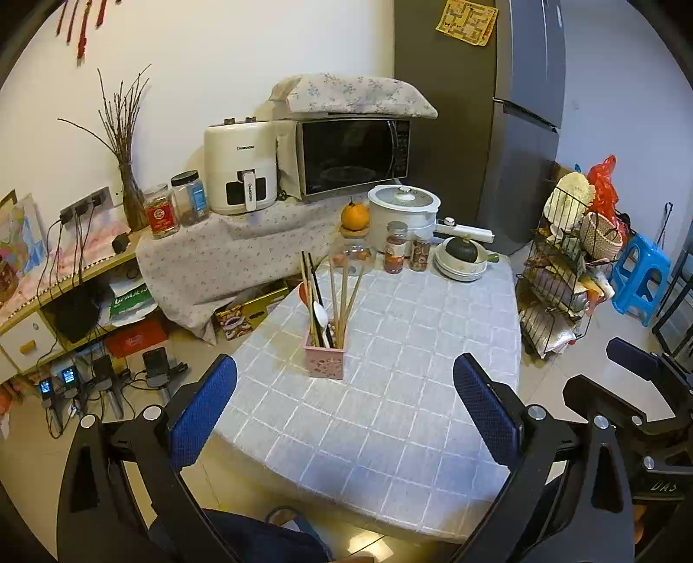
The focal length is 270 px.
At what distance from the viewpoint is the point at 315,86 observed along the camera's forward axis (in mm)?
596

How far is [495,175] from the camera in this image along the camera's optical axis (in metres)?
0.829

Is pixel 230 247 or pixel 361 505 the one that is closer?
pixel 361 505

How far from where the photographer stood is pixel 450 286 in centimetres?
74.4

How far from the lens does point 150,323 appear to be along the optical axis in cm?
80.9

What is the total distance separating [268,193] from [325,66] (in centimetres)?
65.4

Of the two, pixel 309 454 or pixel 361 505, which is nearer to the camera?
pixel 361 505

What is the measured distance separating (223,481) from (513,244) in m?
1.632

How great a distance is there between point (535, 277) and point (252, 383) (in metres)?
0.927

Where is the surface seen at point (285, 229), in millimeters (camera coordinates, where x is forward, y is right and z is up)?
(881, -208, 184)

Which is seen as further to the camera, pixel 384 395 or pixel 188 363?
pixel 188 363

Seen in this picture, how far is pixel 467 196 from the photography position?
98.7 cm

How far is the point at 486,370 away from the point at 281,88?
0.995 meters

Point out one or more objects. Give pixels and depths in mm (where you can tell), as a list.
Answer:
- white plastic spoon [321, 313]: 471 mm
- dark green squash [461, 256]: 719 mm
- glass jar [353, 254]

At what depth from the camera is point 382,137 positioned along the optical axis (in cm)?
83.4

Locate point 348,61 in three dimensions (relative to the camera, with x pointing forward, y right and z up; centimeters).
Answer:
(88.1, 0.9, 98.6)

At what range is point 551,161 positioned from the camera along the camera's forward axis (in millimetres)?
1075

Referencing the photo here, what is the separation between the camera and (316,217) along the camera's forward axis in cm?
92.3
